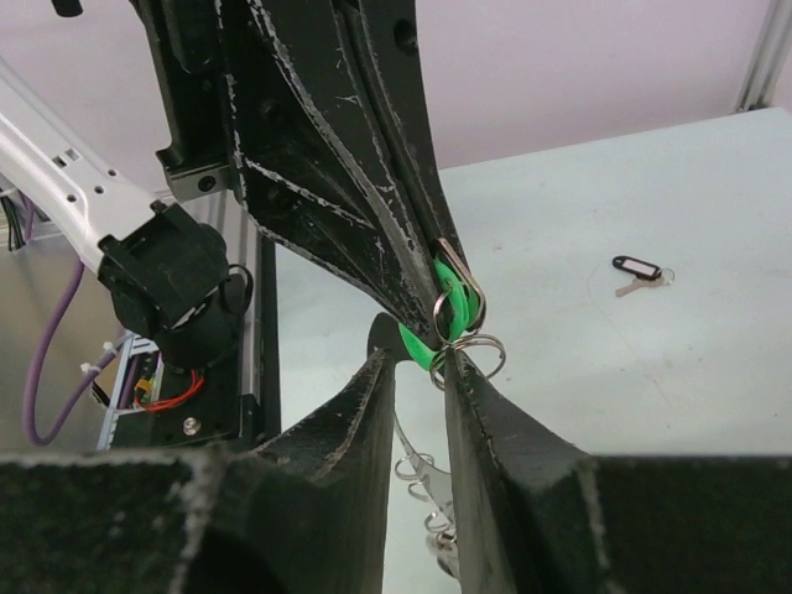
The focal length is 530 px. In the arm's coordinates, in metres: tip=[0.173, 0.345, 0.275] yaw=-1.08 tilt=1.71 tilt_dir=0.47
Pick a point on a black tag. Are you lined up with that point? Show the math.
Black tag: at (635, 270)
Going straight down, the gripper lands: below the image
Error right in the image ~ 0.193 m
Error up in the image ~ 0.311 m
Image right, in the arm's axes = (cos(yaw), sin(yaw)) = (cos(-1.08), sin(-1.08)) = (0.471, -0.882)
Image up, in the arm's axes = (-sin(yaw), cos(yaw)) = (0.882, 0.471)
Move = error right * image right + error up * image up = 0.193 * (0.471, -0.882) + 0.311 * (0.882, 0.471) = (0.365, -0.024) m
Target = tip + move = (0.173, 0.345) + (0.365, -0.024) = (0.538, 0.321) m
Distance to move = sqrt(0.365**2 + (-0.024)**2) = 0.366 m
Lined up (within 0.02 m)? 0.366 >= 0.02, so no
